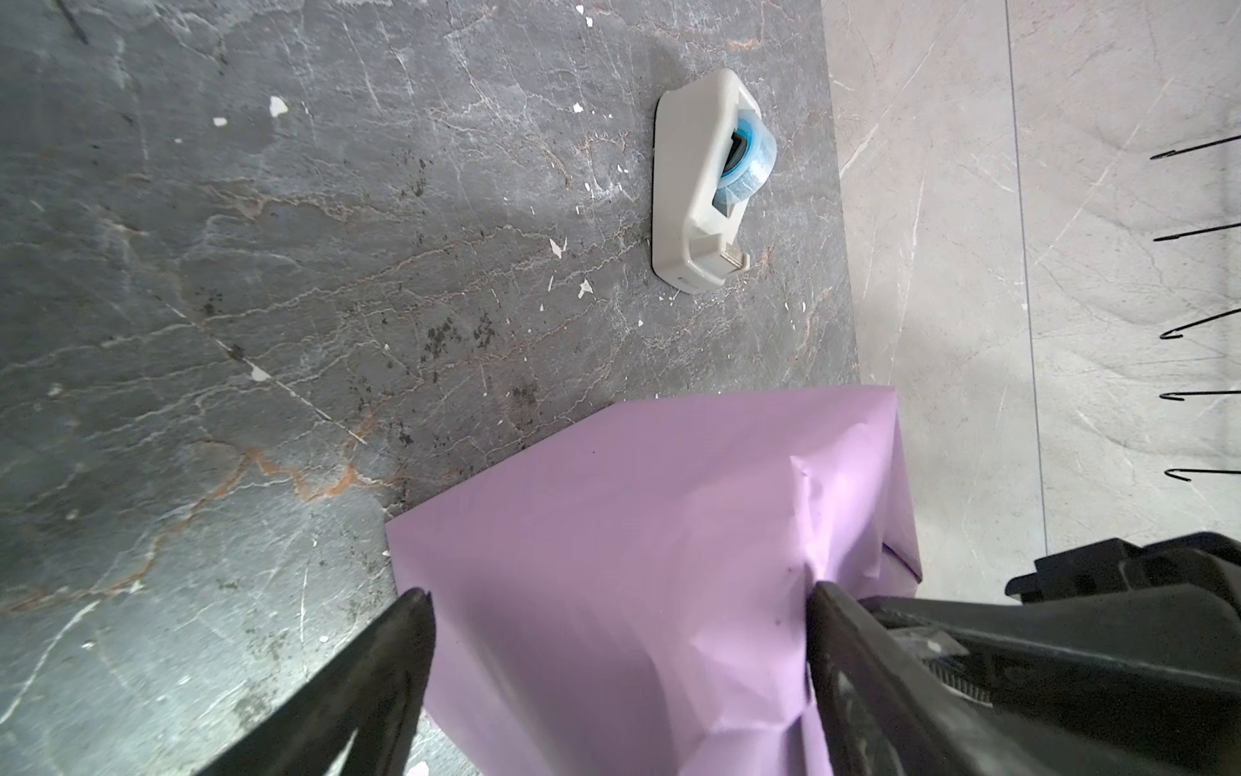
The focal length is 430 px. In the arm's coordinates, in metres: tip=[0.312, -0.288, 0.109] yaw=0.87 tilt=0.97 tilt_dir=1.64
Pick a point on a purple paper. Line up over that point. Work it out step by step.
Purple paper: pixel (618, 567)
Spot straight below the gripper: (615, 618)
Offset right in the picture: about -0.007 m
Offset up in the picture: about 0.013 m
Picture right, in the arm's axes = (cos(yaw), sin(yaw)) = (cos(0.87), sin(0.87)) = (0.645, 0.764)
Picture up, in the arm's axes = (-sin(yaw), cos(yaw)) = (-0.764, 0.645)
Move = offset right * picture right + offset up * picture up = -0.007 * (0.645, 0.764) + 0.013 * (-0.764, 0.645) = (-0.014, 0.003) m
Target = tip + move = (0.312, -0.288) + (-0.014, 0.003) = (0.298, -0.285) m
Distance to move = sqrt((-0.014)^2 + 0.003^2) = 0.014 m
Lined up already (within 0.02 m)? 0.014 < 0.02, so yes
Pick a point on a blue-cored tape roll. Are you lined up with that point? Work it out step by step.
Blue-cored tape roll: pixel (752, 157)
Spot straight below the gripper: (615, 618)
Offset right in the picture: about 0.151 m
Offset up in the picture: about 0.187 m
Picture right, in the arm's axes = (cos(yaw), sin(yaw)) = (cos(0.87), sin(0.87)) = (0.645, 0.764)
Picture up, in the arm's axes = (-sin(yaw), cos(yaw)) = (-0.764, 0.645)
Move = offset right * picture right + offset up * picture up = 0.151 * (0.645, 0.764) + 0.187 * (-0.764, 0.645) = (-0.045, 0.236) m
Target = tip + move = (0.312, -0.288) + (-0.045, 0.236) = (0.267, -0.052) m
Distance to move = sqrt((-0.045)^2 + 0.236^2) = 0.240 m
Lined up (within 0.02 m)? 0.240 >= 0.02, so no
